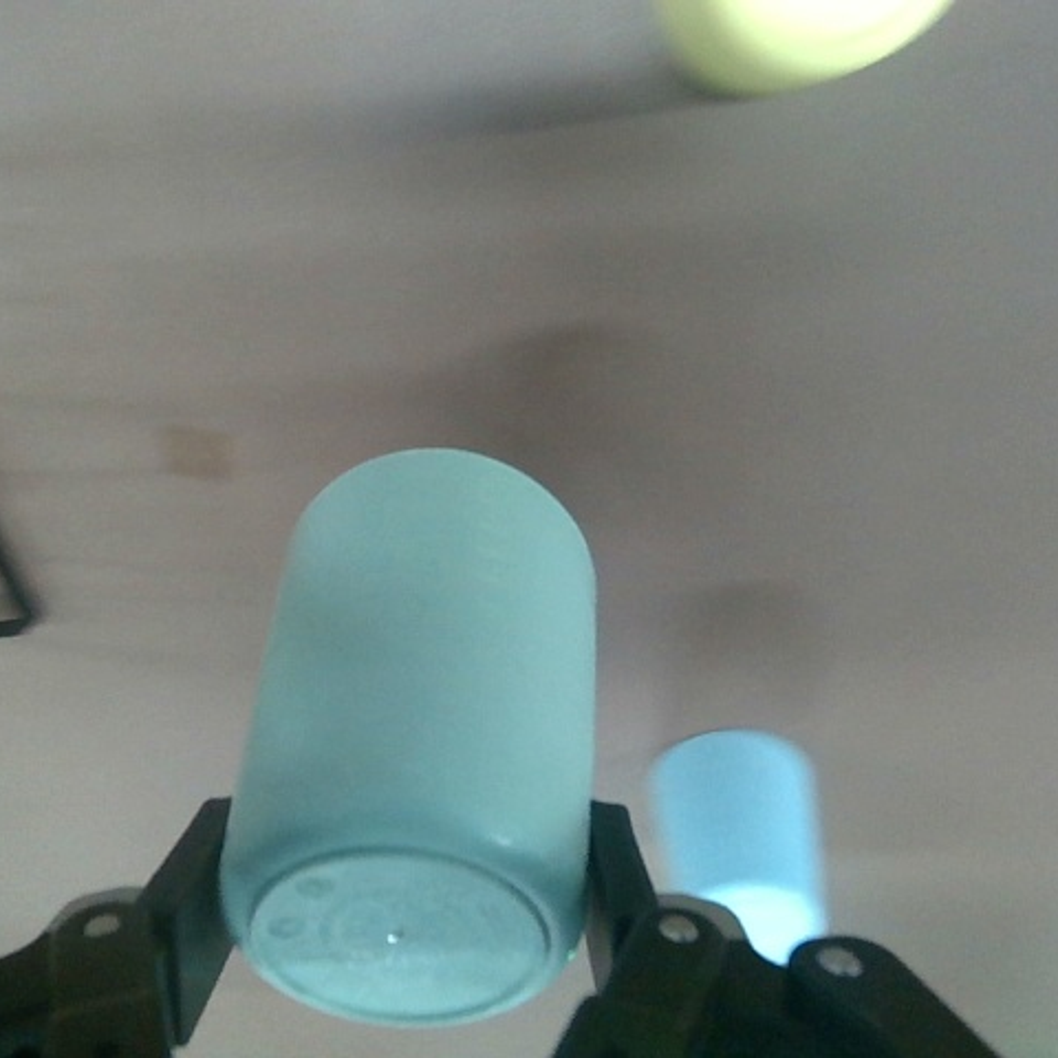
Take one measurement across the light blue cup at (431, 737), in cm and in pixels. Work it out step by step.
True size ≈ 5.6 cm
Opposite edges: (253, 726), (592, 747)
Size in pixels = √((592 − 253)² + (747 − 726)²) = 340 px
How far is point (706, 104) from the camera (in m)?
0.272
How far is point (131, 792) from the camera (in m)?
0.482
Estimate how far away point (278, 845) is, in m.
0.117
